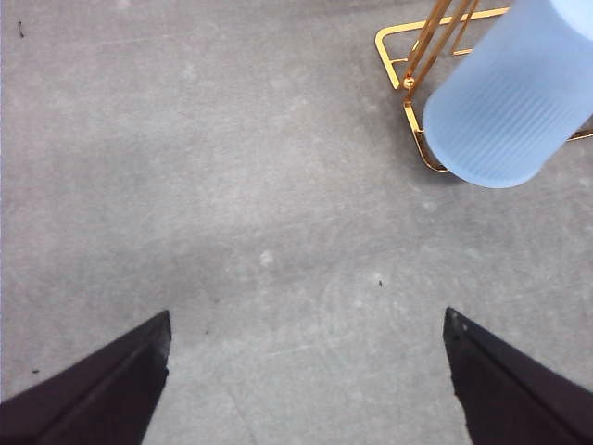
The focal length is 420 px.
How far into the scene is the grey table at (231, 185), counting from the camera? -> 11.8 inches
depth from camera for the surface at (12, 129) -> 11.7 inches
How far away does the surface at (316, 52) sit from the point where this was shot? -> 13.5 inches
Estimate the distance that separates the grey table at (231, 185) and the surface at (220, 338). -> 4.1 inches
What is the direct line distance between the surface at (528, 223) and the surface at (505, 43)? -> 6.1 inches
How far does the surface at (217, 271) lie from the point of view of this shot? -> 11.1 inches
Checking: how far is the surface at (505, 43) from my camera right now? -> 8.1 inches
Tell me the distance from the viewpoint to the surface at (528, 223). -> 12.4 inches
